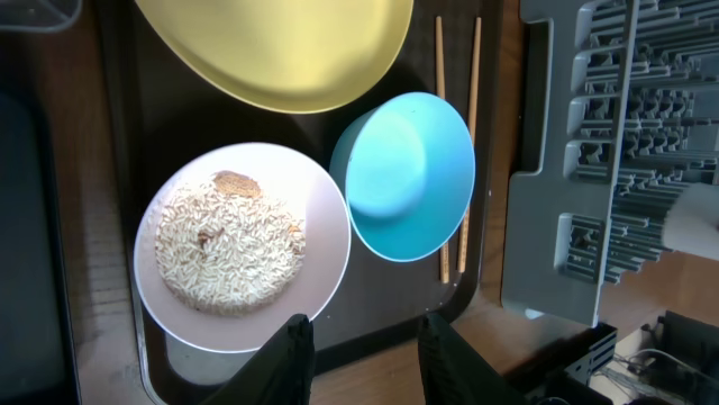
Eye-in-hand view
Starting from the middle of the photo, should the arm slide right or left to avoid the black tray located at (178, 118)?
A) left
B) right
B

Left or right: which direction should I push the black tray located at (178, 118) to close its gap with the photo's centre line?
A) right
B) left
A

